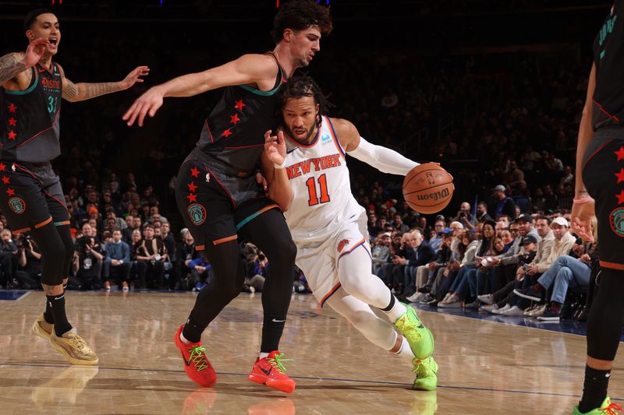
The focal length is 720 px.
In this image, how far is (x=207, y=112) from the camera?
20.8 meters

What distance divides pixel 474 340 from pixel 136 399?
11.6 feet

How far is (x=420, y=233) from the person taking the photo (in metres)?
12.1

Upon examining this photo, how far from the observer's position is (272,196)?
3738 mm

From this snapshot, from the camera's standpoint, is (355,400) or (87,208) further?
(87,208)

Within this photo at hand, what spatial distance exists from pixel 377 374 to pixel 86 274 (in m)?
10.2

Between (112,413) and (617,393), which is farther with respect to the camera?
(617,393)

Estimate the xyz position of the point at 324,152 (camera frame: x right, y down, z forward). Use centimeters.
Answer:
(7, -31, 402)

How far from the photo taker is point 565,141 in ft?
50.7

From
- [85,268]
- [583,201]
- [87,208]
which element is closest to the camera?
[583,201]

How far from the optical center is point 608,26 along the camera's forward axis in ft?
8.57

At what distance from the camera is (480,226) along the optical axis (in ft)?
33.7

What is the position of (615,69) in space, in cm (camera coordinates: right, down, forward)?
(106, -48, 253)

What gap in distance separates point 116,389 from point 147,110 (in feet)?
4.61

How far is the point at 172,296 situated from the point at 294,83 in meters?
8.49

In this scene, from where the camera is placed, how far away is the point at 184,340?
3.76 metres

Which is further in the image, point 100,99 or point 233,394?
point 100,99

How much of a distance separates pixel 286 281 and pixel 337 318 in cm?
433

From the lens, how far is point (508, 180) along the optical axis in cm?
1472

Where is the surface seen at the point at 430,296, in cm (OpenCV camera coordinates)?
(183, 137, 1111)

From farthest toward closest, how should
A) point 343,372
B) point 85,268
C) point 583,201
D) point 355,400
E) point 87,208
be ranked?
point 87,208, point 85,268, point 343,372, point 355,400, point 583,201

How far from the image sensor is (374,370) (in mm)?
4270

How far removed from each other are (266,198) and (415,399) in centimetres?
124
